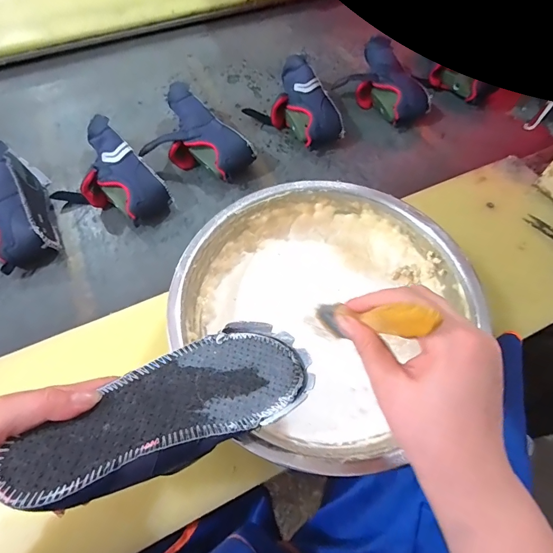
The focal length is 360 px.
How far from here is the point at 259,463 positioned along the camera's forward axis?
1.298 feet

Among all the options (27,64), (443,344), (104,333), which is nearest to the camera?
(443,344)

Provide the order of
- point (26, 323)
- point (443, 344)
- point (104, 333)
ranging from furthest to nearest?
point (26, 323)
point (104, 333)
point (443, 344)

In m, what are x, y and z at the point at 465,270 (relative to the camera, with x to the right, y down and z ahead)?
(0.219, -0.006, 0.422)

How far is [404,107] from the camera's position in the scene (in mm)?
736

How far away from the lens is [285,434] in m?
0.379

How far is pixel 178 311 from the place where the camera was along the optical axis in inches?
15.41

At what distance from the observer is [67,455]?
0.250 metres

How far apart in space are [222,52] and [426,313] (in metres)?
0.929

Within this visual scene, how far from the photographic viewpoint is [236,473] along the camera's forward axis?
15.38 inches

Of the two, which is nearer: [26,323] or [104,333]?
[104,333]

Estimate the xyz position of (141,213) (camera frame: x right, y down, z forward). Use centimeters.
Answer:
(-21.9, -10.2, 59.1)

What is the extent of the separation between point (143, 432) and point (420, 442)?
0.190 m

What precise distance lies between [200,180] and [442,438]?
59.7 cm

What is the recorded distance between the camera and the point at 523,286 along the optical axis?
20.25 inches

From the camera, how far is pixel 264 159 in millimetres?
712

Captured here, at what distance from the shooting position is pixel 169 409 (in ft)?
0.908

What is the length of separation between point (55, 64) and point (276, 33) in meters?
0.552

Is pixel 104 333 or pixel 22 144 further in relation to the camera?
pixel 22 144

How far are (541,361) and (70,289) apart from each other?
61.63 inches

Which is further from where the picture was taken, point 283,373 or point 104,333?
point 104,333

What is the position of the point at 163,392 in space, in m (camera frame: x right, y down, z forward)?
(-0.088, 0.089, 0.282)

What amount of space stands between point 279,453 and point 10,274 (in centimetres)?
50.9
